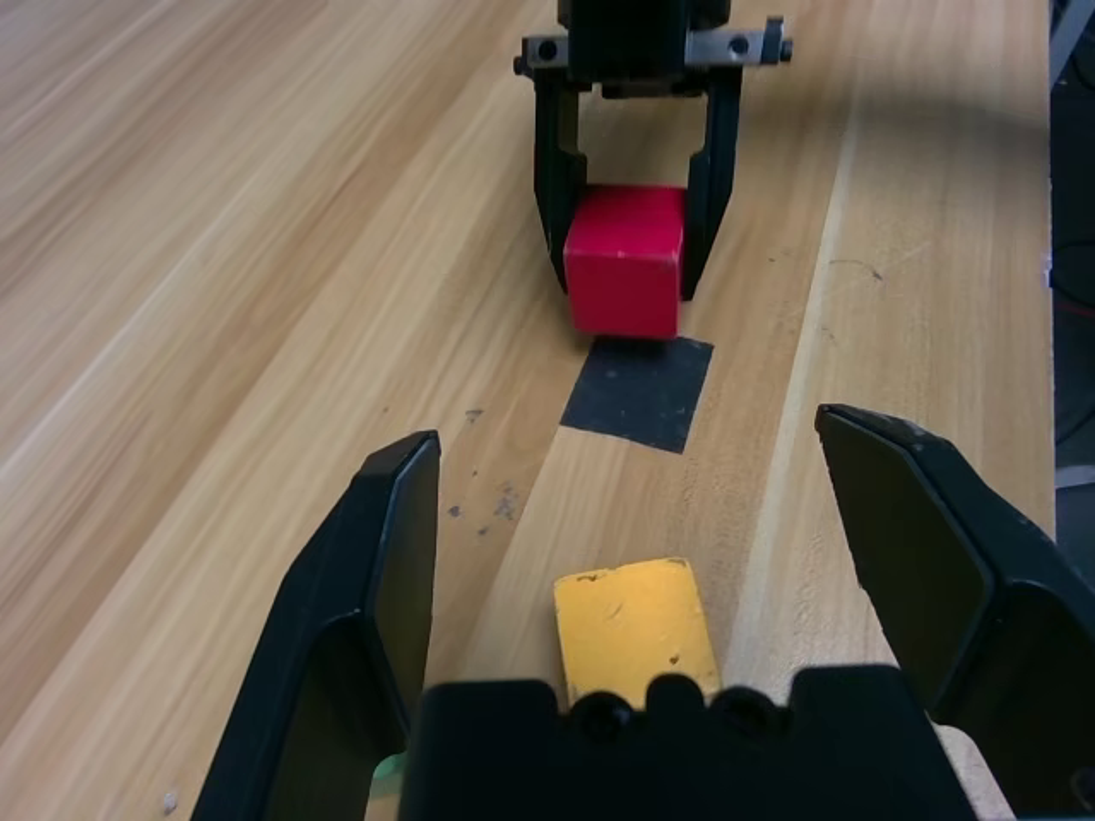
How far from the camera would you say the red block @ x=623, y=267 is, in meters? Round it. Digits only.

0.24

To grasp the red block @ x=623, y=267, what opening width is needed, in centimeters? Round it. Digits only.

4

